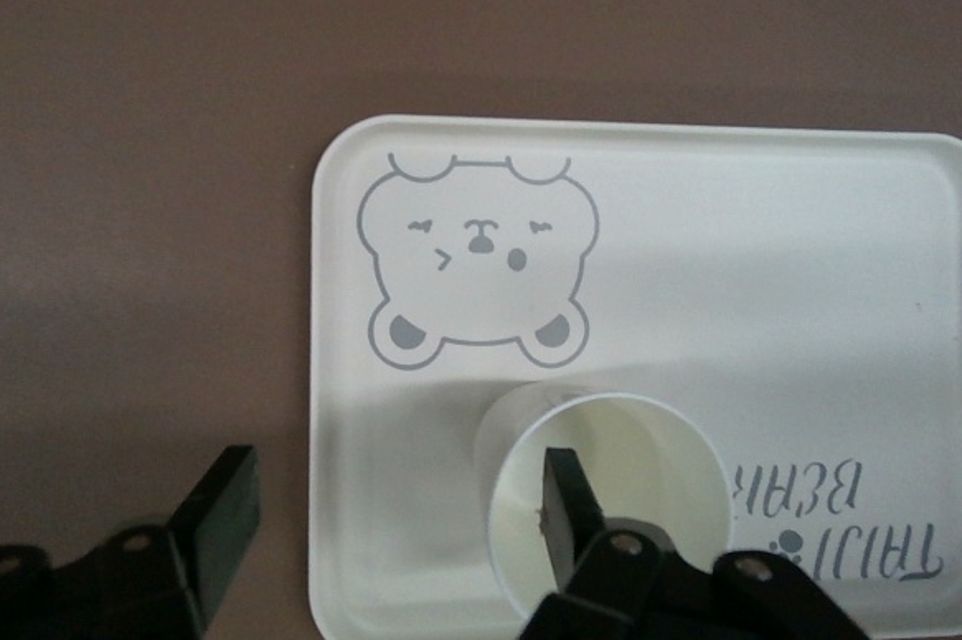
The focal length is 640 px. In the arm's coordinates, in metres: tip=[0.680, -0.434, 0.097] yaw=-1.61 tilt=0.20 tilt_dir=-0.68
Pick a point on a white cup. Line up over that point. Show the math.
White cup: at (652, 467)
Spot straight below the gripper: (386, 421)
Offset right in the picture ≈ 0.108 m
Offset up in the picture ≈ -0.021 m
Picture right, in the arm's axes = (cos(yaw), sin(yaw)) = (cos(-1.61), sin(-1.61)) = (-0.039, -0.999)
Picture up, in the arm's axes = (-sin(yaw), cos(yaw)) = (0.999, -0.039)
Move = offset right * picture right + offset up * picture up = 0.108 * (-0.039, -0.999) + (-0.021) * (0.999, -0.039) = (-0.025, -0.107) m
New position = tip + move = (0.680, -0.434) + (-0.025, -0.107) = (0.655, -0.541) m
Length of the move = sqrt((-0.025)^2 + (-0.107)^2) = 0.110 m
Lined up before the move (within 0.02 m)? 0.110 >= 0.02, so no
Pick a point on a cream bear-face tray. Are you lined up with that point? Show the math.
Cream bear-face tray: at (754, 279)
Spot straight below the gripper: (386, 421)
Offset right in the picture ≈ 0.166 m
Offset up in the picture ≈ 0.056 m
Picture right, in the arm's axes = (cos(yaw), sin(yaw)) = (cos(-1.61), sin(-1.61)) = (-0.039, -0.999)
Picture up, in the arm's axes = (-sin(yaw), cos(yaw)) = (0.999, -0.039)
Move = offset right * picture right + offset up * picture up = 0.166 * (-0.039, -0.999) + 0.056 * (0.999, -0.039) = (0.049, -0.168) m
New position = tip + move = (0.680, -0.434) + (0.049, -0.168) = (0.729, -0.602) m
Length of the move = sqrt(0.049^2 + (-0.168)^2) = 0.175 m
Lined up (within 0.02 m)? 0.175 >= 0.02, so no
